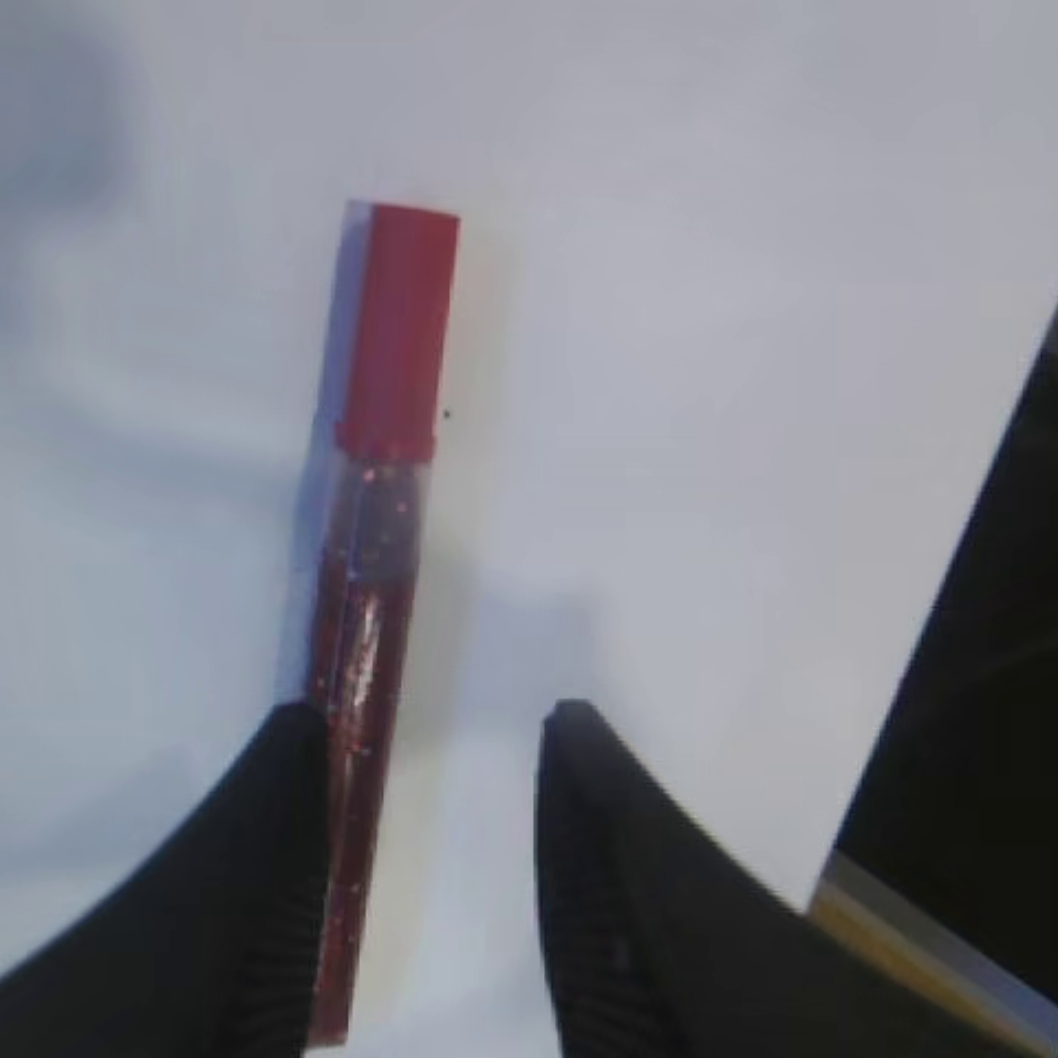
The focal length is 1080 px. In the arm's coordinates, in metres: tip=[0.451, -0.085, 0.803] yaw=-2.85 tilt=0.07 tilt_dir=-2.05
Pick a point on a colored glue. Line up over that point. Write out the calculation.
Colored glue: at (375, 574)
Going straight down, the gripper lands at: (421, 638)
Offset right in the image ≈ -0.006 m
Offset up in the image ≈ 0.011 m
Image right, in the arm's axes = (cos(yaw), sin(yaw)) = (cos(-2.85), sin(-2.85)) = (-0.958, -0.287)
Image up, in the arm's axes = (-sin(yaw), cos(yaw)) = (0.287, -0.958)
Move = offset right × image right + offset up × image up = -0.006 × (-0.958, -0.287) + 0.011 × (0.287, -0.958) = (0.009, -0.009) m
Target = tip + move = (0.451, -0.085) + (0.009, -0.009) = (0.460, -0.094) m
Length of the move = √(0.009² + (-0.009)²) = 0.013 m
Lined up to begin with (within 0.02 m)? 0.013 < 0.02, so yes
